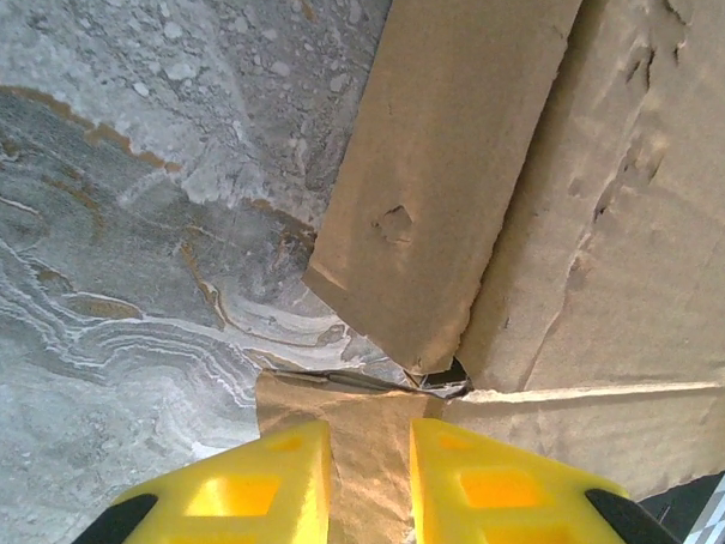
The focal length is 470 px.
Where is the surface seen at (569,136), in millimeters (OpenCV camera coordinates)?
(37, -24, 83)

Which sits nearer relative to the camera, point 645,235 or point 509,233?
point 509,233

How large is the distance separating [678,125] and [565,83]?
42 millimetres

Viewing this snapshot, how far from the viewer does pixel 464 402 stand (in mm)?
93

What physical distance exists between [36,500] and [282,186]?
0.10 meters

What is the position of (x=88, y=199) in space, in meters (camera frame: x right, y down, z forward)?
(-0.058, -0.015, 0.098)

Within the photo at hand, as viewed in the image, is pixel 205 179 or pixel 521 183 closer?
pixel 521 183

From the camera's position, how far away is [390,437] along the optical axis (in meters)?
0.09

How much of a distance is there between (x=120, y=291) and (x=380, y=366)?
0.09 meters

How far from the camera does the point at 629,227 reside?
10.6cm

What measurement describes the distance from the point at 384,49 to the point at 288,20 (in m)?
0.02

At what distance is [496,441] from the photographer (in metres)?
0.08

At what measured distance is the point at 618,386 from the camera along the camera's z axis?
135 millimetres

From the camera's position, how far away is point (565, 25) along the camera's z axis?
0.08m

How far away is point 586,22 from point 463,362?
64mm

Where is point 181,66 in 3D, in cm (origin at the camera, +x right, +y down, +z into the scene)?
(-3.8, -4.3, 9.8)

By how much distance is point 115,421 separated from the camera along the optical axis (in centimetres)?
11.9

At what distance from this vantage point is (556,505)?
6.0cm

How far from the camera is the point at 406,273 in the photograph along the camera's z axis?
95 millimetres

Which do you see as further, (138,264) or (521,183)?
(138,264)

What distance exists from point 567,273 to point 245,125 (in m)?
0.08
